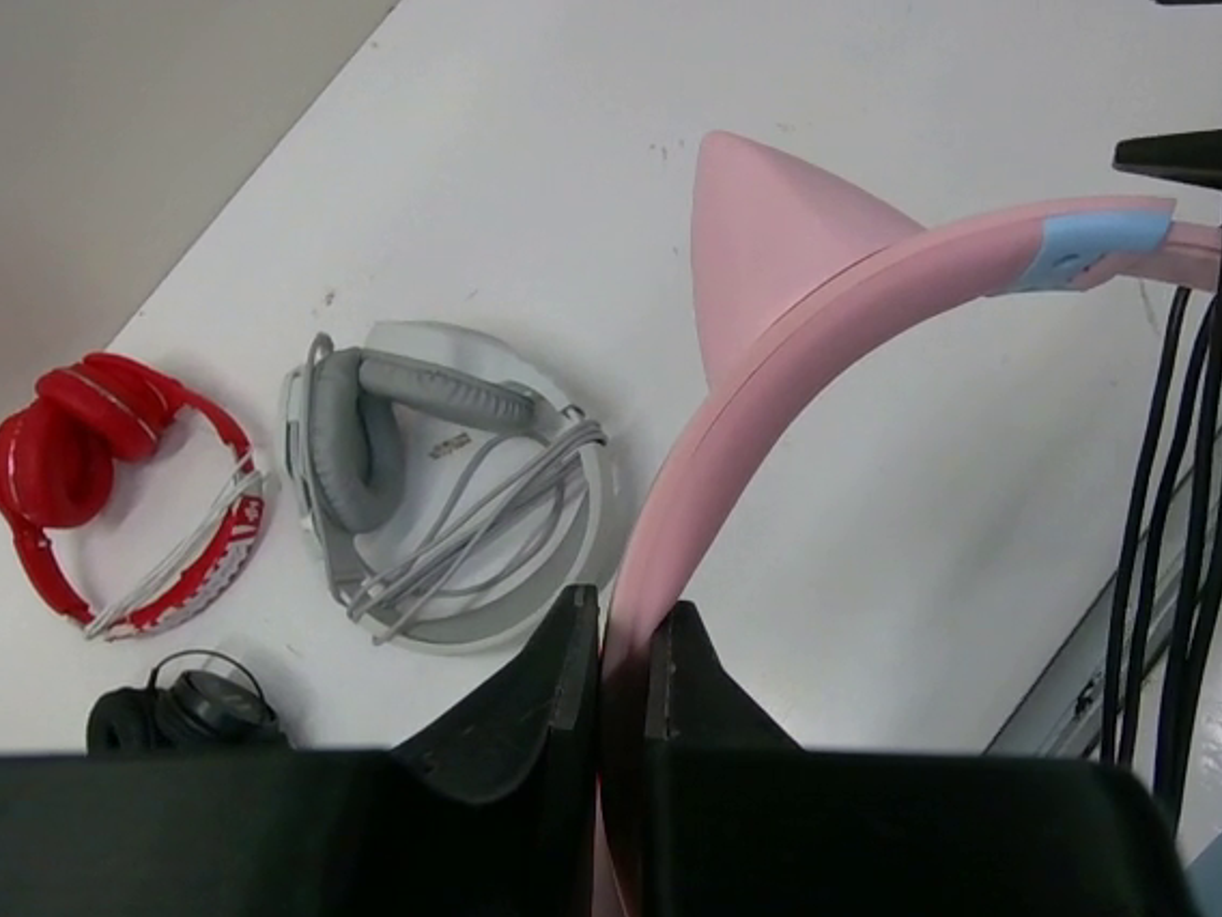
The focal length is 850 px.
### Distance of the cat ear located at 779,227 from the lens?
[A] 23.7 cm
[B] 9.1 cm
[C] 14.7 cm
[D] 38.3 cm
[C] 14.7 cm

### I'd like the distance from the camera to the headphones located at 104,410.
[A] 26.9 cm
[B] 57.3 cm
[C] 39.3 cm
[B] 57.3 cm

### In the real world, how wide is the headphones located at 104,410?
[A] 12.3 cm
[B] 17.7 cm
[B] 17.7 cm

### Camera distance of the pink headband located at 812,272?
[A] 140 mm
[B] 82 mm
[A] 140 mm

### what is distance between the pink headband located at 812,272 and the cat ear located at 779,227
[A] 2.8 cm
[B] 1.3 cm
[B] 1.3 cm

